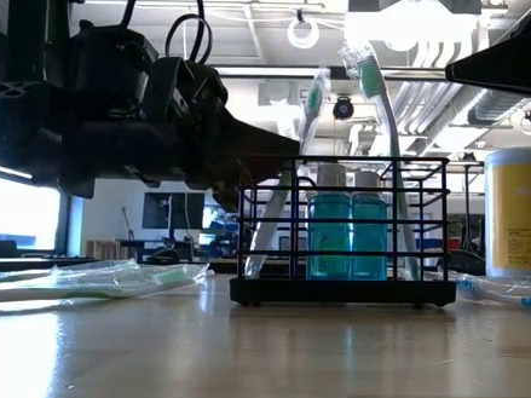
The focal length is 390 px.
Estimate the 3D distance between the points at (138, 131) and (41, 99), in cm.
8.5
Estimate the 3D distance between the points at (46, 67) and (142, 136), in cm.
12.8
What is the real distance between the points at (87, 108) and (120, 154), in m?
0.073
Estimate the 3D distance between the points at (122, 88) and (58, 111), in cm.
5.8
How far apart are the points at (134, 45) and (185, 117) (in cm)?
12.4
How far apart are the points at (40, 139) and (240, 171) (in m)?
0.169
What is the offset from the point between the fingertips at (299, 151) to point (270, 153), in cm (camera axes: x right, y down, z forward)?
-2.3, 0.4, -1.9
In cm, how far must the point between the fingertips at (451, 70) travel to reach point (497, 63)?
3.1
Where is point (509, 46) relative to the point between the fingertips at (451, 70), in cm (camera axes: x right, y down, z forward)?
2.8, -0.6, -2.6
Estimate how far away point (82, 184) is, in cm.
36.4
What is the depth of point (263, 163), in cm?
35.6
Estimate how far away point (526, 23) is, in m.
0.283
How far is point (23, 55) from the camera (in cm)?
35.5
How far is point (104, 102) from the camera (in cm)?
35.1
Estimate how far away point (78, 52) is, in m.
0.349
